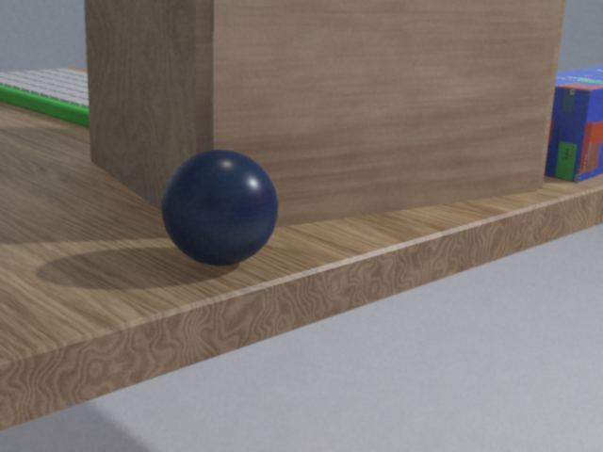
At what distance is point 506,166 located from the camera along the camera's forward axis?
1.818ft

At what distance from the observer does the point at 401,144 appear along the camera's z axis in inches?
19.88

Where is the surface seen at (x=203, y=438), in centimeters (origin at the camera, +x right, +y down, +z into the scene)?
(-18.4, 39.8, 156.9)

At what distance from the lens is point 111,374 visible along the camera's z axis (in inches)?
13.59

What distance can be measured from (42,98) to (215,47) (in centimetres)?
41.5

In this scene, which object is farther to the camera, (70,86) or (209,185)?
(70,86)

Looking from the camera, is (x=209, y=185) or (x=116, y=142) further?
(x=116, y=142)

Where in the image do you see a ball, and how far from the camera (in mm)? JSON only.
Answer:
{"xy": [220, 207], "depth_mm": 381}

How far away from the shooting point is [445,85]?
50.9cm

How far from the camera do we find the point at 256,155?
17.97 inches

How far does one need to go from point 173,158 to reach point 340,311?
12.9cm

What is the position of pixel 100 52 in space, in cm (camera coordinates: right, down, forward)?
(-13.5, -11.7, 56.3)

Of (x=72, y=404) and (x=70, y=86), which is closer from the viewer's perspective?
(x=72, y=404)

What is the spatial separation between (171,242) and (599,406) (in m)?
1.51

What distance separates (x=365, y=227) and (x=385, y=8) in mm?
125

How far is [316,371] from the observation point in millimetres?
1842

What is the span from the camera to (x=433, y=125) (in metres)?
0.51

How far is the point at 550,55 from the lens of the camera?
0.55m
